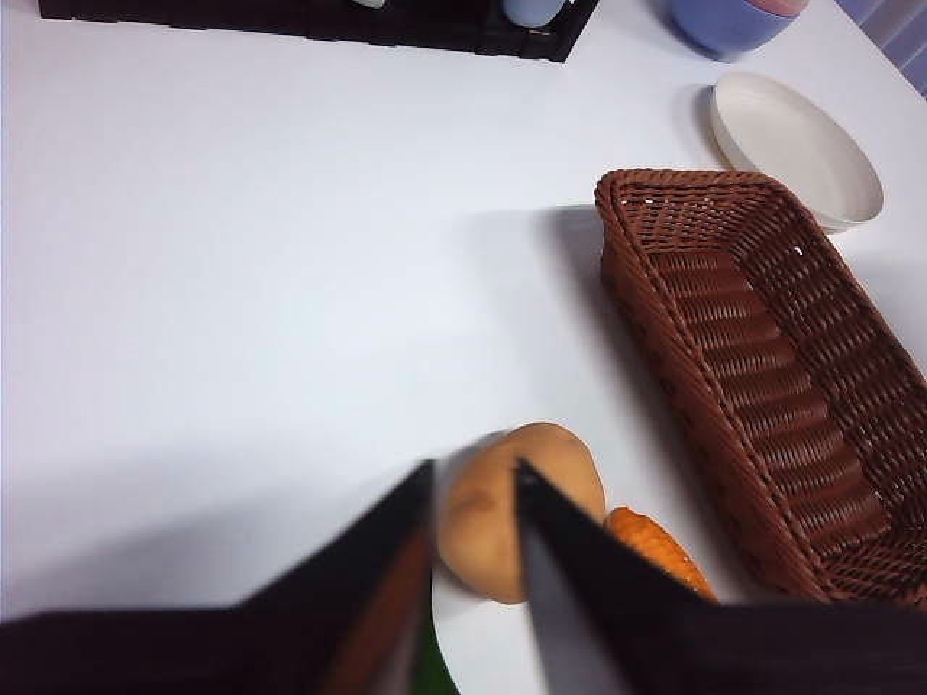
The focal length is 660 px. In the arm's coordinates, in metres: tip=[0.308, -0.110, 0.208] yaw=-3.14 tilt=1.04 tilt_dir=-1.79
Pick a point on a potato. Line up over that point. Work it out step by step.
Potato: at (498, 500)
Where the gripper would land: (315, 665)
Offset right in the picture ≈ 0.060 m
Offset up in the picture ≈ 0.058 m
Picture right, in the arm's axes = (cos(yaw), sin(yaw)) = (cos(-3.14), sin(-3.14)) = (-1.000, -0.002)
Picture up, in the arm's axes = (-sin(yaw), cos(yaw)) = (0.002, -1.000)
Move = offset right × picture right + offset up × picture up = 0.060 × (-1.000, -0.002) + 0.058 × (0.002, -1.000) = (-0.060, -0.058) m
Target = tip + move = (0.308, -0.110) + (-0.060, -0.058) = (0.248, -0.168) m
Length of the move = √((-0.060)² + (-0.058)²) = 0.083 m
Already lined up (within 0.02 m)? 0.083 ≥ 0.02, so no
